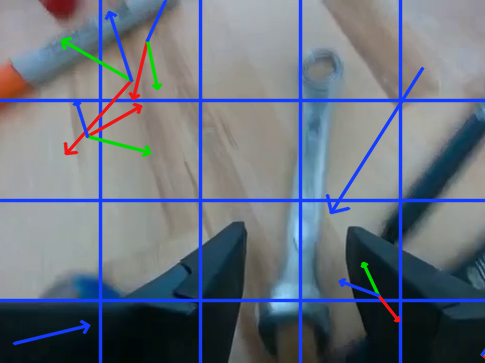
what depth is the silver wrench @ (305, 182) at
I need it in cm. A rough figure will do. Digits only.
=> 13
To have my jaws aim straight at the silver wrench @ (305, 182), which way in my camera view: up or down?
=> up
